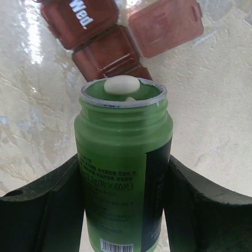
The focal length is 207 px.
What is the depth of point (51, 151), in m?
0.195
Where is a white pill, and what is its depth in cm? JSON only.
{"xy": [122, 84], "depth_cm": 10.7}
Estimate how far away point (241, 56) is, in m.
0.162
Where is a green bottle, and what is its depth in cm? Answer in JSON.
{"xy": [122, 157], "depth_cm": 8.6}
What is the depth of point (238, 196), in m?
0.072
